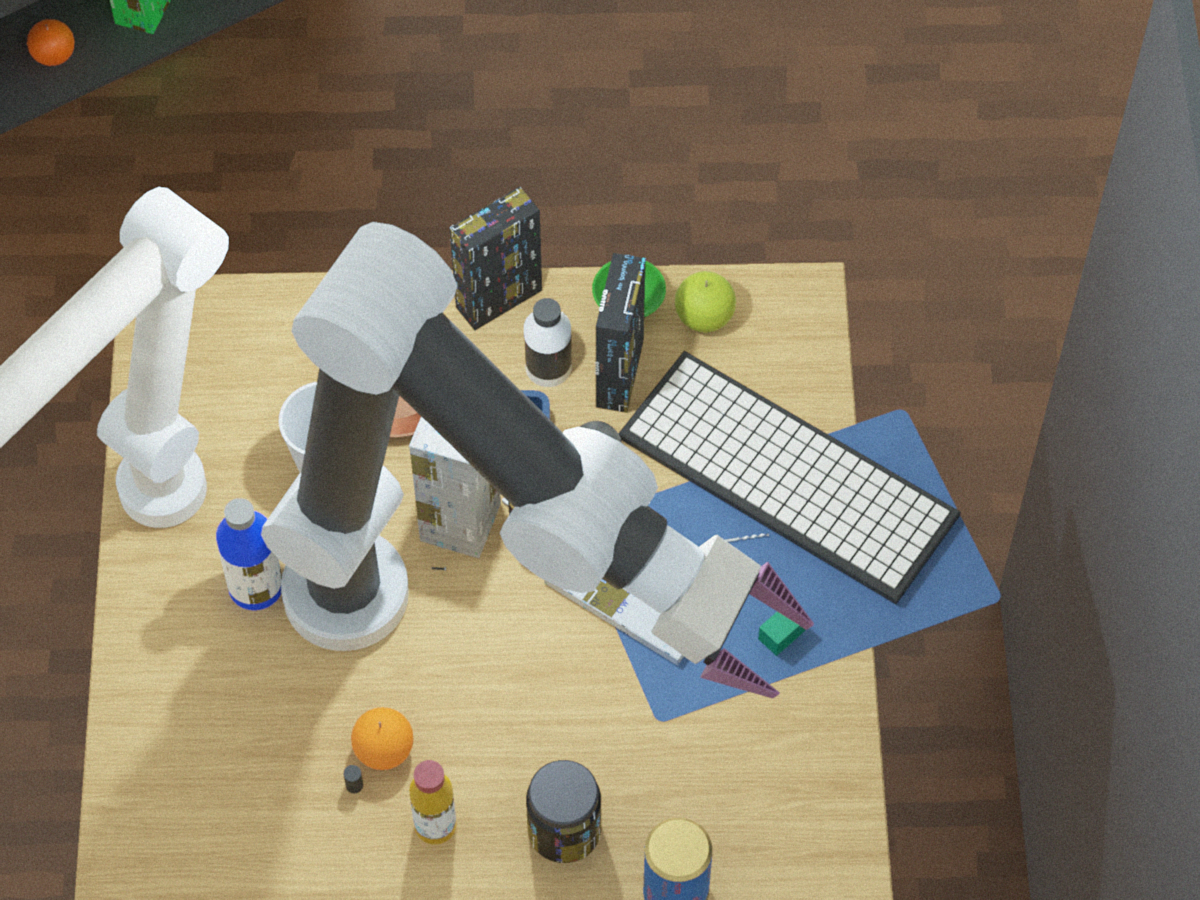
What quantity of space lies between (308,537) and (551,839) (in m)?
0.384

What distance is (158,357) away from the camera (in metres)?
2.924

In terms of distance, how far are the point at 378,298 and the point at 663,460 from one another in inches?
29.49

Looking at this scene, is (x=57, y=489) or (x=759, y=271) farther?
(x=57, y=489)

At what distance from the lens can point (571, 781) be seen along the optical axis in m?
2.873

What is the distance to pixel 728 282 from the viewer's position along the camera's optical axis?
10.586 feet

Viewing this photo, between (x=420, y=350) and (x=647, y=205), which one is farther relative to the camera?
(x=647, y=205)

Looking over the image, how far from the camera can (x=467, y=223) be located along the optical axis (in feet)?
10.266

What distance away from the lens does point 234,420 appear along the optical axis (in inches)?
125.81

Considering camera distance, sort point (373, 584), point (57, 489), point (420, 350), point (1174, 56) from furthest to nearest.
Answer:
point (57, 489) → point (373, 584) → point (1174, 56) → point (420, 350)

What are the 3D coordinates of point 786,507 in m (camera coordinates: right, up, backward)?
(0.200, -0.062, -3.121)

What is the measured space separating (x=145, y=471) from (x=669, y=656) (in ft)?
1.897

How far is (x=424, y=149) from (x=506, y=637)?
4.958 feet

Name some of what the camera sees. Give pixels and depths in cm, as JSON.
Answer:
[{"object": "can", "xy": [677, 861], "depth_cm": 281.0}, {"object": "bottle", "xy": [547, 344], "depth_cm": 314.2}]

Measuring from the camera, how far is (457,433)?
8.313 ft

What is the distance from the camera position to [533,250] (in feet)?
10.487

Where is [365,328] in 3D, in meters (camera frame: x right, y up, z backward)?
(-0.198, 0.102, -2.454)

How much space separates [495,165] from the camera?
14.443ft
